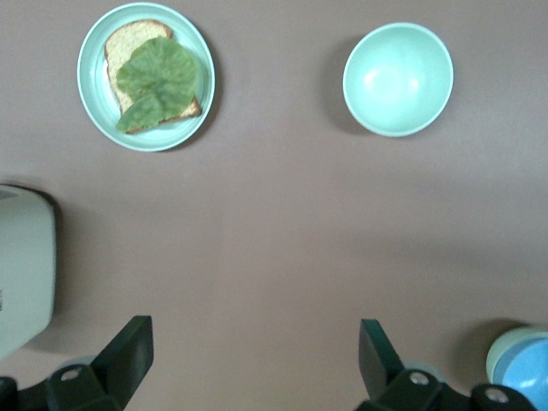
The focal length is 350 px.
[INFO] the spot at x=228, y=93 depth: 0.507 m
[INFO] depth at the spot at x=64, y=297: 0.595 m
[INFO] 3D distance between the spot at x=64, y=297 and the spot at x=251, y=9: 0.546 m
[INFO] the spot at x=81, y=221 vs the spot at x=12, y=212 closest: The spot at x=12, y=212
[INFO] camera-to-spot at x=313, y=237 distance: 0.537 m
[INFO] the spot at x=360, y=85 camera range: 0.481 m
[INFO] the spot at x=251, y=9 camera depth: 0.481 m
